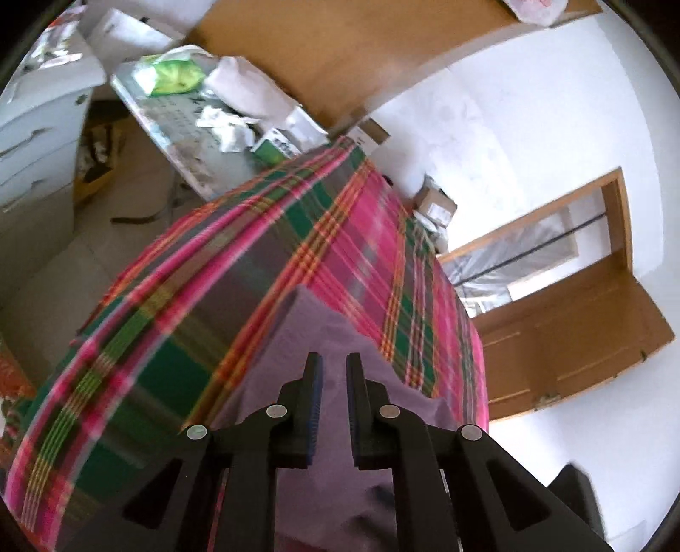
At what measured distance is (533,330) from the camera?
153.1 cm

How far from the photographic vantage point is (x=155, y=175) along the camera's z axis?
80.2cm

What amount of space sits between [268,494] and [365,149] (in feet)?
4.53

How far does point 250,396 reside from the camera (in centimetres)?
13.5

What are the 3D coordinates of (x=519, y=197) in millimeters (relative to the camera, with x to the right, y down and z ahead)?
(1048, -552, 1188)

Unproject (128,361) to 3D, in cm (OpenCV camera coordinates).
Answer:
(-11.4, 3.7, 10.5)

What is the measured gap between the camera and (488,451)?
5.5 centimetres

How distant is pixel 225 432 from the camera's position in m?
0.07

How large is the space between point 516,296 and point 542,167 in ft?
3.96

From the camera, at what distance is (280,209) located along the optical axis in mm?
247

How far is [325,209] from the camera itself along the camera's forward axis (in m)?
0.32

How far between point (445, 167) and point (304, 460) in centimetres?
151.0

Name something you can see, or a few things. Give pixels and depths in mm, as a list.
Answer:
- cluttered table (179, 128): 322 mm
- plaid bedsheet (204, 289): 161 mm
- purple garment (310, 340): 188 mm

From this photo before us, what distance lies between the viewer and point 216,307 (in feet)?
0.54

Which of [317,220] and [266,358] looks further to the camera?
[317,220]

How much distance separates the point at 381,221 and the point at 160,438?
44.6 cm

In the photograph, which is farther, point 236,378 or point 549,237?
point 549,237
